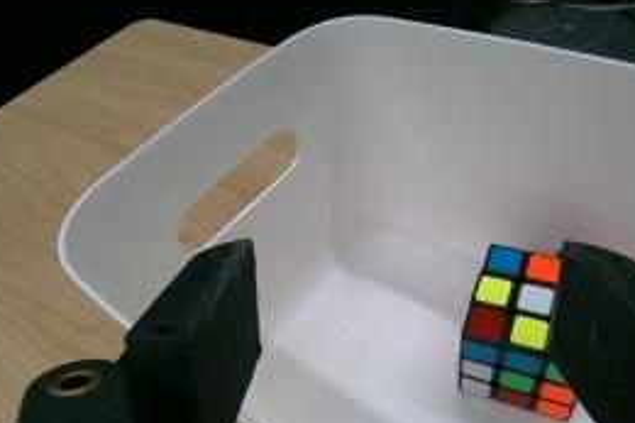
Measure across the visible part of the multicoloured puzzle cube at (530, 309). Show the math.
True span: about 7.5 cm
Edge pixels: (511, 403), (542, 255)
Span in pixels = sqrt((542 - 511)^2 + (403 - 255)^2) = 151 px
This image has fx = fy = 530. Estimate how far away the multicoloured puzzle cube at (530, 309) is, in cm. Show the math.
Depth = focal length * true span / span in pixels = 530 * 7.5 / 151 = 26.3 cm
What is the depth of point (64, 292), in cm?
37.6
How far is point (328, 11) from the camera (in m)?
1.433
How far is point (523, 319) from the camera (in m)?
0.236
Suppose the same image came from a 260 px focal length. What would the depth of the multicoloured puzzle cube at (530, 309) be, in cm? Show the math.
Depth = focal length * true span / span in pixels = 260 * 7.5 / 151 = 12.9 cm
